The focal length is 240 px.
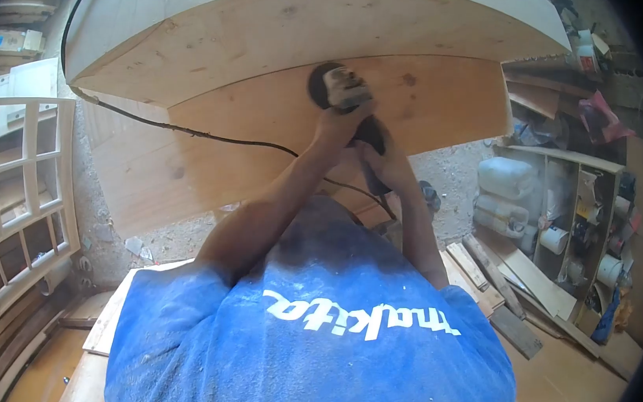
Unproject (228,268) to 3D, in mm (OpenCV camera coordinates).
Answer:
(-139, 101, 333)

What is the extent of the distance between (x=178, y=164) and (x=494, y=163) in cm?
181.5

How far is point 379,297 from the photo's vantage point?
258 millimetres

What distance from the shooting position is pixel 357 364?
166 mm

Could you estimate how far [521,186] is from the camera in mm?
1185

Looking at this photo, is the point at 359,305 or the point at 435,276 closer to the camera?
the point at 359,305

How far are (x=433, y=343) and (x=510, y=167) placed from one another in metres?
1.649

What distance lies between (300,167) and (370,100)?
0.177m

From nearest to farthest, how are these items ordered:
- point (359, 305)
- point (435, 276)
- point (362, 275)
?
point (359, 305)
point (362, 275)
point (435, 276)

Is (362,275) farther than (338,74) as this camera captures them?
No

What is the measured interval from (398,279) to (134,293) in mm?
361

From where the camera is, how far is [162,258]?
129.7 centimetres

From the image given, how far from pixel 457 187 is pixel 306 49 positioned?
64.38 inches

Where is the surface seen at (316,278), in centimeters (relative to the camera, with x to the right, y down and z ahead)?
(-0.5, 9.0, 27.0)

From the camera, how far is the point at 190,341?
0.155 meters

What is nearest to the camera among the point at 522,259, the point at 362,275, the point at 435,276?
the point at 362,275

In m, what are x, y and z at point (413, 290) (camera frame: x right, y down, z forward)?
(0.129, 0.121, 0.299)

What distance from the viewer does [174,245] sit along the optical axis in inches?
51.35

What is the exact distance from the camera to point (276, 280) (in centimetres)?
25.3

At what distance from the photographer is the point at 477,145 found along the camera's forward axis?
5.069 ft

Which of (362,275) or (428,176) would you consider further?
(428,176)

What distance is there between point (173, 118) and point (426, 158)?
1.489 m

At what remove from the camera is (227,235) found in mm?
334
